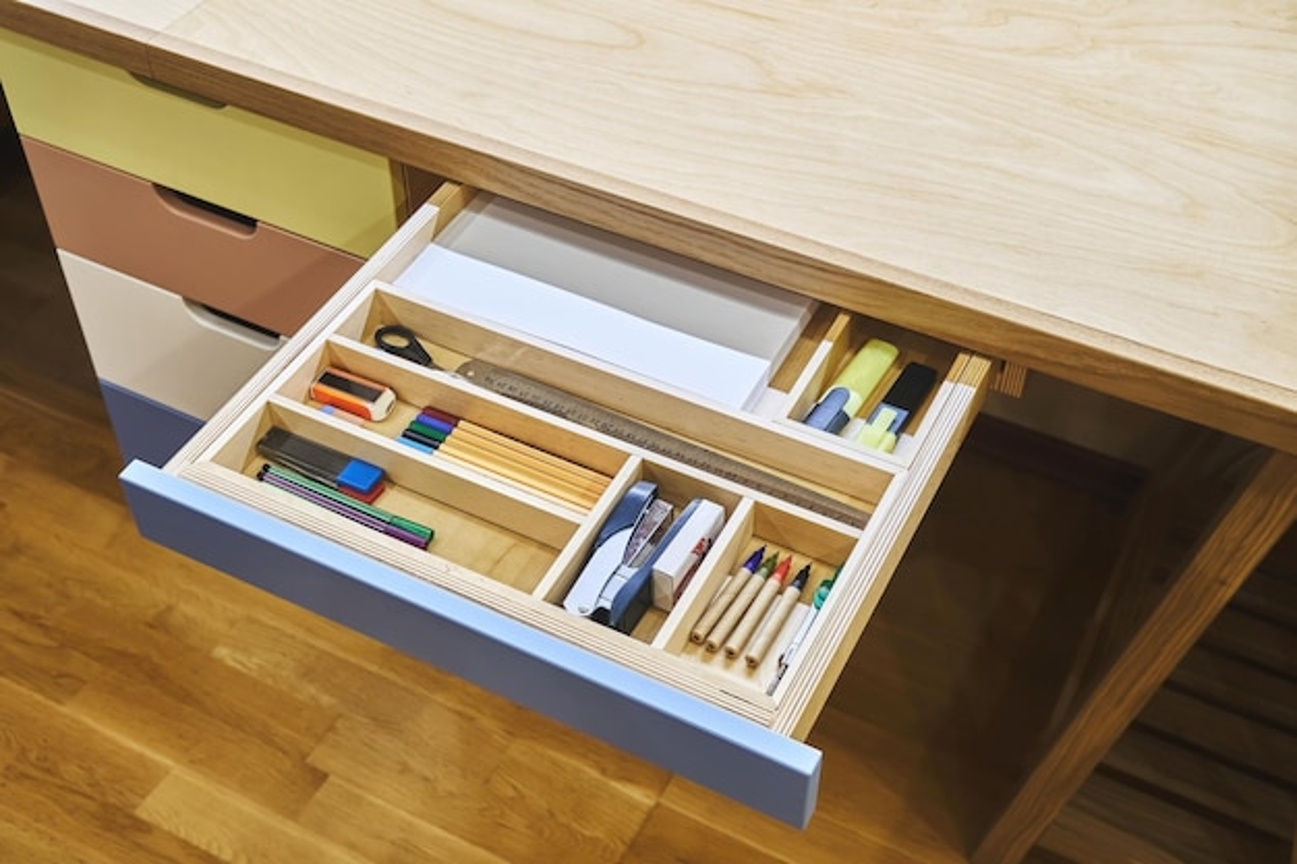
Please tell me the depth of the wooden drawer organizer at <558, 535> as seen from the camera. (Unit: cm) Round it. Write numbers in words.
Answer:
One hundred thirty-seven centimetres.
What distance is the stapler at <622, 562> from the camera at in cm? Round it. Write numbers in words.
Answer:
One hundred thirty-two centimetres.
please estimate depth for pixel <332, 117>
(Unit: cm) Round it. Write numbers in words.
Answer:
One hundred forty-nine centimetres.
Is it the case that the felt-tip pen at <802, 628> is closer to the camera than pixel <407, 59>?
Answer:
Yes.
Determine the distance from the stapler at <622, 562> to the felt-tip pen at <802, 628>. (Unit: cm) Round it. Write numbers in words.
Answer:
Thirteen centimetres.
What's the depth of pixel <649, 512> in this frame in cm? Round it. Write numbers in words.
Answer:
One hundred thirty-five centimetres.
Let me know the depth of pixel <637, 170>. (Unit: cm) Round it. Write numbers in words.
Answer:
One hundred forty-four centimetres.
